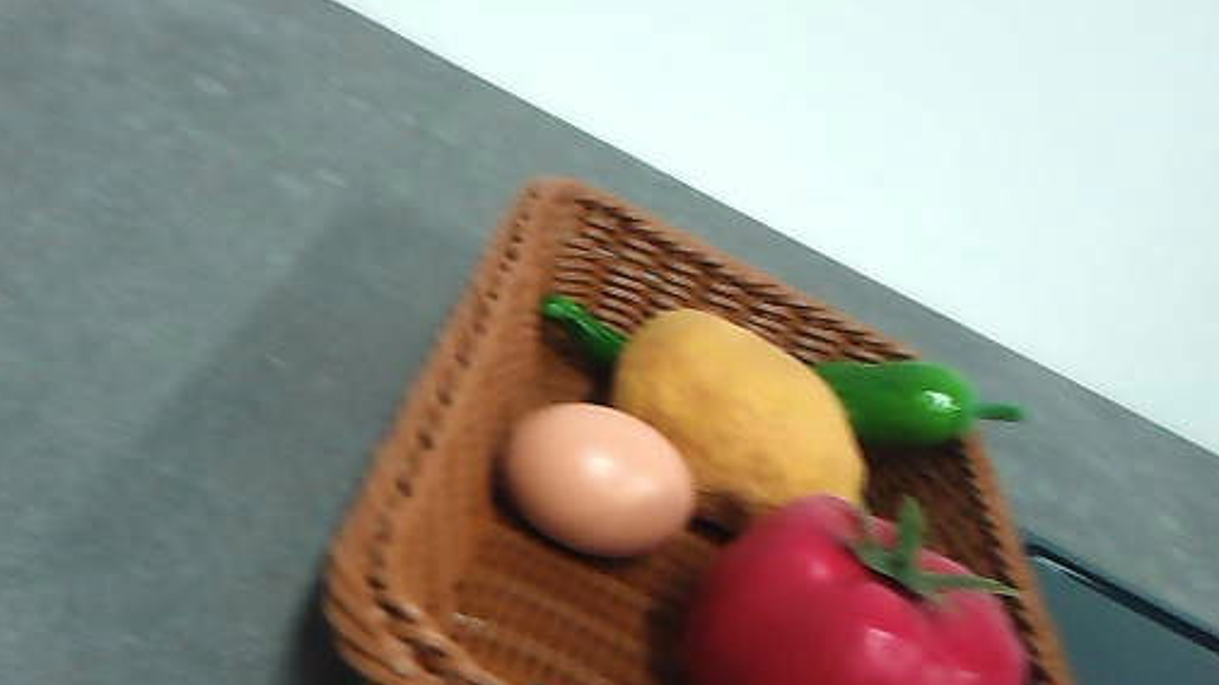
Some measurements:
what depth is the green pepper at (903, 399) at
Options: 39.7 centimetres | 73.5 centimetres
39.7 centimetres
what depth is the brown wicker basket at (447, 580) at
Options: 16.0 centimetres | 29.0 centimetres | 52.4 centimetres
29.0 centimetres
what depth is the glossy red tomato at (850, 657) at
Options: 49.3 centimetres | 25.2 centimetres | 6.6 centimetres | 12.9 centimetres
25.2 centimetres
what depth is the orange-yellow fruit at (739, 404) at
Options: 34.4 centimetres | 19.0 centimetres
34.4 centimetres
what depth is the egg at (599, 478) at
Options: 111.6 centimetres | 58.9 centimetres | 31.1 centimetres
31.1 centimetres
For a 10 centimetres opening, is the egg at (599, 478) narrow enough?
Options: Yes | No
Yes
